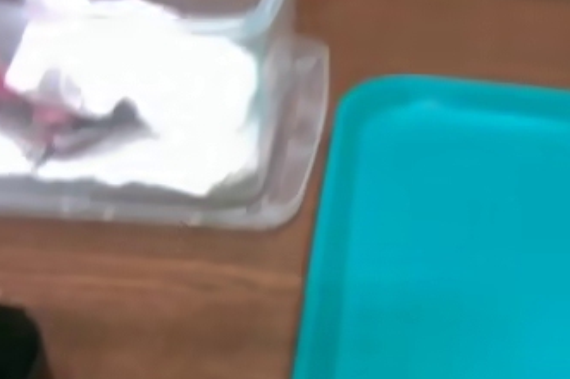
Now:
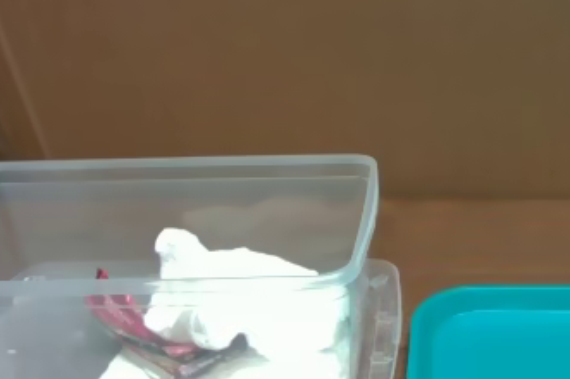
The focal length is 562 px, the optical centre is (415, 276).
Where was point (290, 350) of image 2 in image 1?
[187, 126]
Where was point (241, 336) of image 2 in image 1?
[127, 102]
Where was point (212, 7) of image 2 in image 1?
out of view
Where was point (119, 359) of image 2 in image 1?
out of view
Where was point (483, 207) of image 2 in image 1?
out of view
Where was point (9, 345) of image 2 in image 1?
out of view
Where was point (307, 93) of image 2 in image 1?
out of view
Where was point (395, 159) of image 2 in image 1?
out of view
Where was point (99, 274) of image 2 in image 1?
out of view
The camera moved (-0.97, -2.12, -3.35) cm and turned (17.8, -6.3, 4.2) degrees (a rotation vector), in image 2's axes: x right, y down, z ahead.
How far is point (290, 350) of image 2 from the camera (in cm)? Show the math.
Match in image 1: (187, 126)
Lens distortion: small
Corrected for the turn = (187, 126) rotated by (-17.8, 6.3, -4.2) degrees = (258, 320)
Disparity in x = 258 - 290 = -32 px
Pixels from centre = 258 - 415 = -157 px
Depth = (focal length * move right - pixels from centre * move ahead) / disparity = (562 * (-0.97) - (-157) * (-3.35)) / (-32) = (-545.14 - 525.95) / (-32) = -1071.09 / (-32) = 33.5 cm
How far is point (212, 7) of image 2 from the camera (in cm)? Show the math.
Match in image 1: out of view, so can't triangulate
Estimated depth ≈ 53.1 cm
